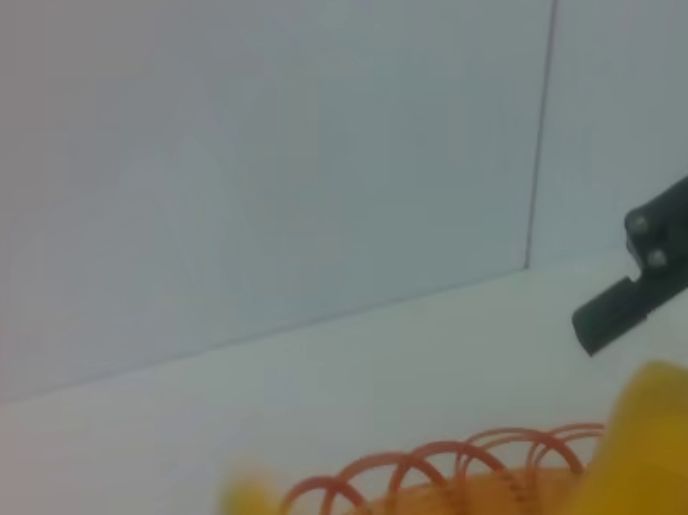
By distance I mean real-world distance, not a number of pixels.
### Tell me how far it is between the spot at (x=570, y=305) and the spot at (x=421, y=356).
143 mm

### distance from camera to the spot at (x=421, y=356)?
568 mm

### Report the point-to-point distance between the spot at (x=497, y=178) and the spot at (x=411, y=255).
85 mm

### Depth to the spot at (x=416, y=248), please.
651 mm

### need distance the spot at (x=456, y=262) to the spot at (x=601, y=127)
161 mm

